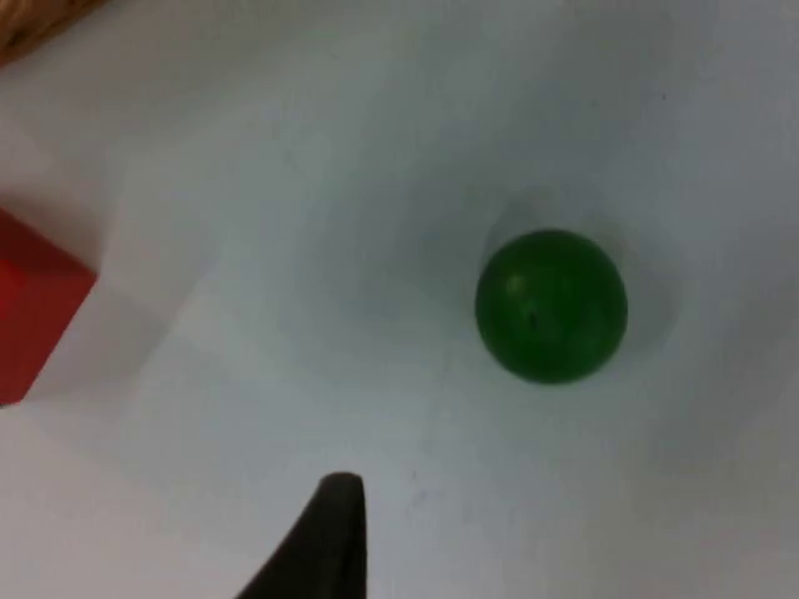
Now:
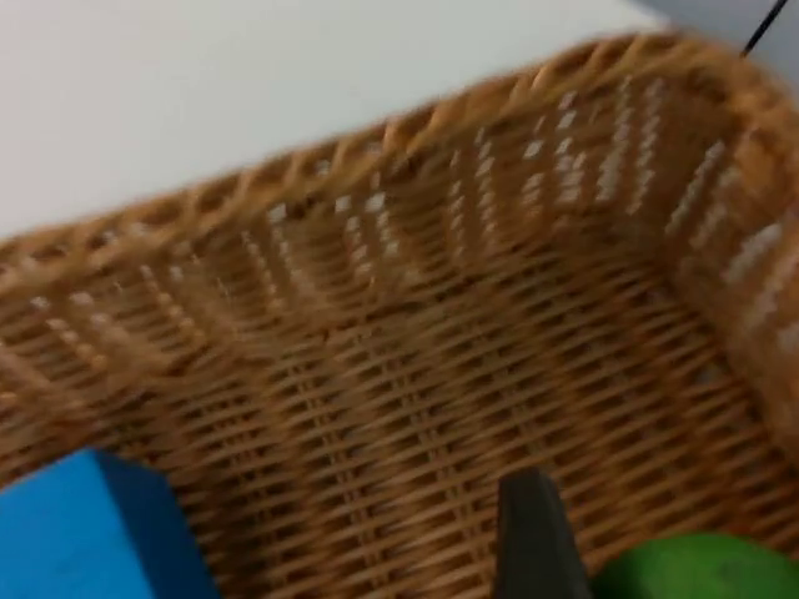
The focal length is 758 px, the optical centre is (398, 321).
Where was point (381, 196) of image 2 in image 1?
out of view
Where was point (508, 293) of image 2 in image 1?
out of view
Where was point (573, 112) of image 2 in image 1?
out of view
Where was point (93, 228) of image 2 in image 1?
out of view
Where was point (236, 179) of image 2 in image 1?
out of view
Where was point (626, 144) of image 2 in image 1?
out of view
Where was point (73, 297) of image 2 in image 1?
out of view
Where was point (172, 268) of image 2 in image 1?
out of view
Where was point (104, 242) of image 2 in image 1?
out of view
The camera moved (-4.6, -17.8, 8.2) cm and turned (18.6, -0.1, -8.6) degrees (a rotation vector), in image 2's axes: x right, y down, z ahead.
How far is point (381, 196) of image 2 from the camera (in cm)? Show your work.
In image 1: out of view, so can't triangulate
Depth by eye ≈ 19.7 cm
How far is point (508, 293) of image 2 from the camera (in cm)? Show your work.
In image 1: out of view, so can't triangulate
Depth by eye ≈ 22.3 cm
